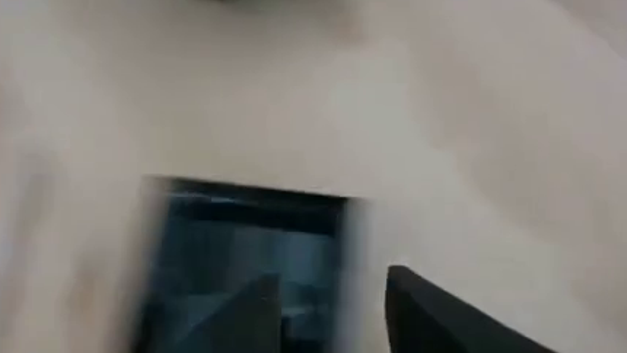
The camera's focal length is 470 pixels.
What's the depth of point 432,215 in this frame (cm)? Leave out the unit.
16
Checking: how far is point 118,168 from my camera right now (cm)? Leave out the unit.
33
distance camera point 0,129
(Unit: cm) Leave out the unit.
35
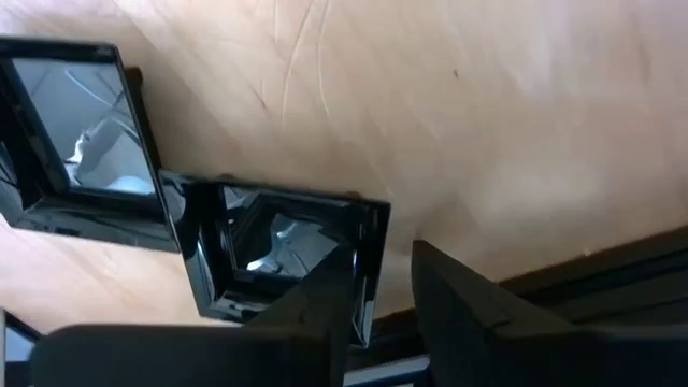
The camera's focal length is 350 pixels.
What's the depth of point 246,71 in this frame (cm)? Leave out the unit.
9
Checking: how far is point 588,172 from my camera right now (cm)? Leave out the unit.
9
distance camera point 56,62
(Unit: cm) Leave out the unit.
9
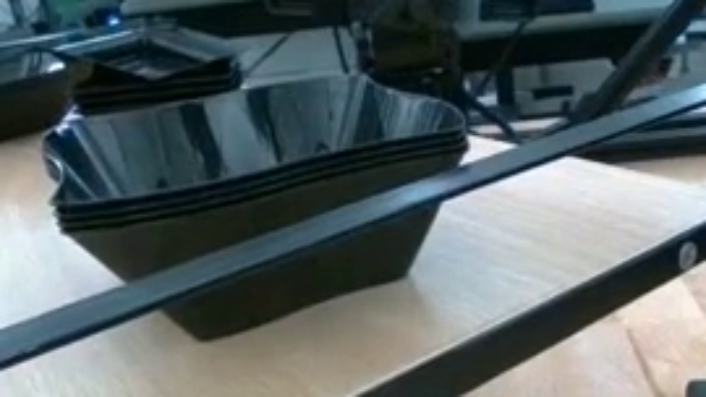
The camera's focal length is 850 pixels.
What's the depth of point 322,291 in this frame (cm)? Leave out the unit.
19
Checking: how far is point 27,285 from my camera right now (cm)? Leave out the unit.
24
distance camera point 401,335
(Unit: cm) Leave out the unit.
17
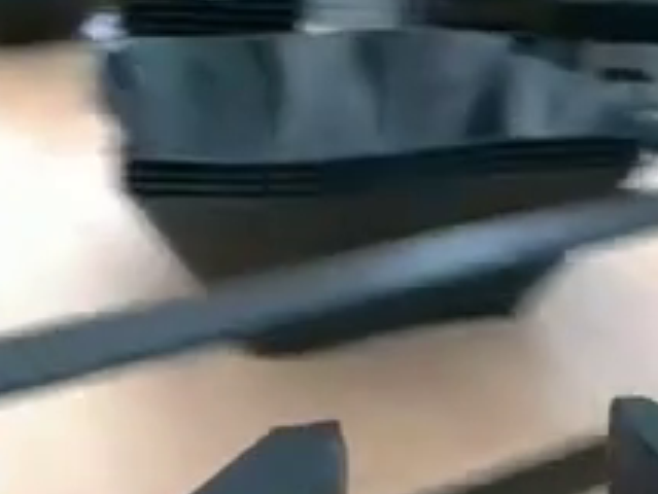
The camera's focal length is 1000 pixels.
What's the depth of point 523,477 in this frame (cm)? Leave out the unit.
14
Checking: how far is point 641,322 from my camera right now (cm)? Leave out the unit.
18
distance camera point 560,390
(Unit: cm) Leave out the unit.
15
